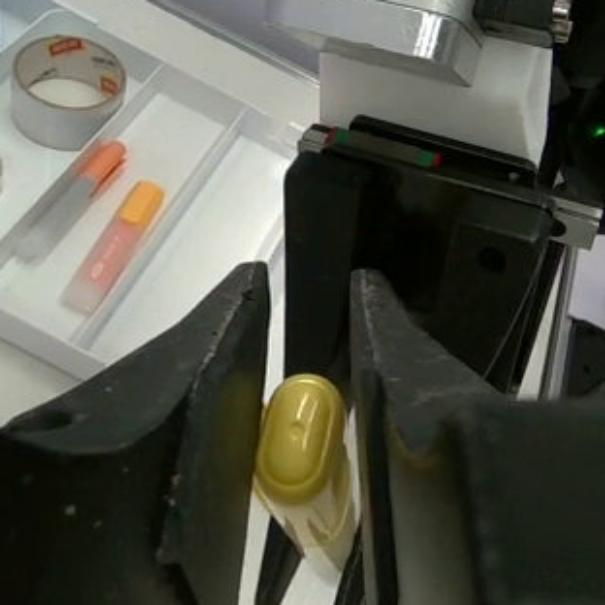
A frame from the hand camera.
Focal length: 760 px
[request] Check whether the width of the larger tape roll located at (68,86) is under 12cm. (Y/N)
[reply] Y
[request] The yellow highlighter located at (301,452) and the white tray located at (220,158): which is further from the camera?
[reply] The white tray.
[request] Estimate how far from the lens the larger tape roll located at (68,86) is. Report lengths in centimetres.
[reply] The depth is 63cm.
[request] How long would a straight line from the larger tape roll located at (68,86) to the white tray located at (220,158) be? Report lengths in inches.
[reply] roughly 5in
